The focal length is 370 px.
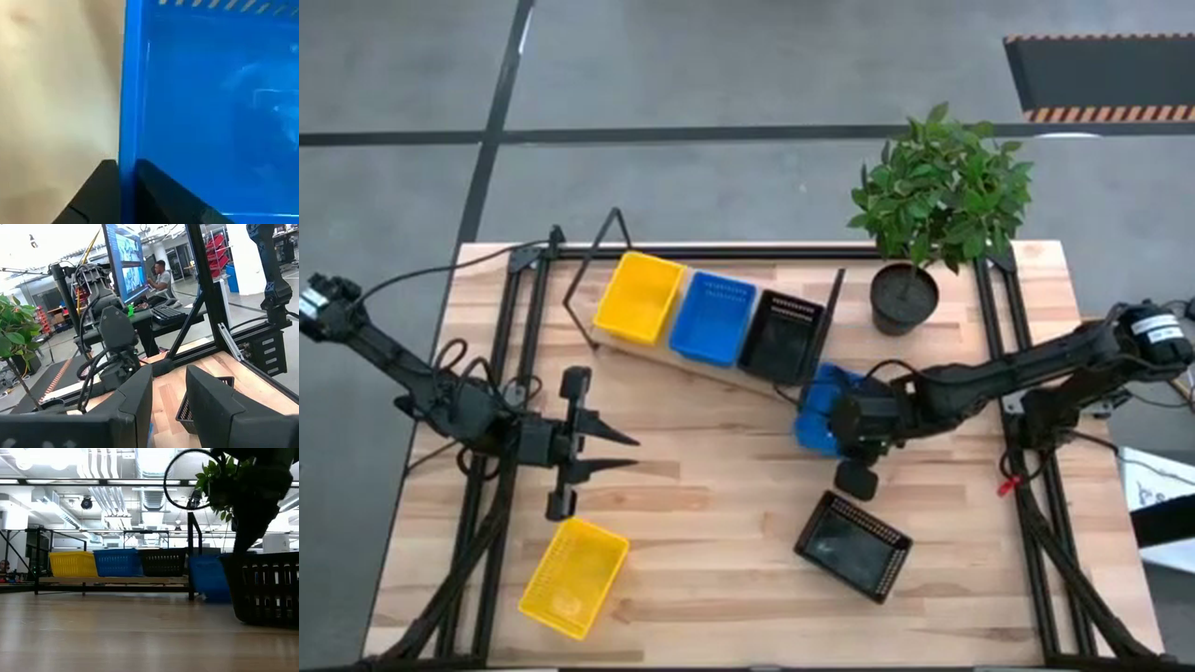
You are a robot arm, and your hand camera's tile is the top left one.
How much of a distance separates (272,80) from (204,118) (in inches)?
1.46

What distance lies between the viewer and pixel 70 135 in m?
0.18

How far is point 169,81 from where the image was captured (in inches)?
7.06

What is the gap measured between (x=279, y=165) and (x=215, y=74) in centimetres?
5.3

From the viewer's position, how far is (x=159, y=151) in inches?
7.03

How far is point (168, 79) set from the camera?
0.18 m

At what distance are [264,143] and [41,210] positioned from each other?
0.11 metres

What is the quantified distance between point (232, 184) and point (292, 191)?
29 mm

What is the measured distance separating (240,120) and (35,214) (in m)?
0.11

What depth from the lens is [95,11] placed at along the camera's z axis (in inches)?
7.35

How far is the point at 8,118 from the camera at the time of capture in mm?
183

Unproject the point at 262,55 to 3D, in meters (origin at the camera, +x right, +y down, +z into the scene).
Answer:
(0.053, -0.027, 0.186)

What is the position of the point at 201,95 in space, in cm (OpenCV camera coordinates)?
(2.4, -0.8, 18.1)

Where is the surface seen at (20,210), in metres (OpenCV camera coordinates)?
(-0.065, 0.050, 0.180)

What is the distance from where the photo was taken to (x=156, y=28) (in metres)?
0.18

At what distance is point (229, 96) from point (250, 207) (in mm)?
54

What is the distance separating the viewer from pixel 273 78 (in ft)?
0.61

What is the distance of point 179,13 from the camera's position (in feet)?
0.59
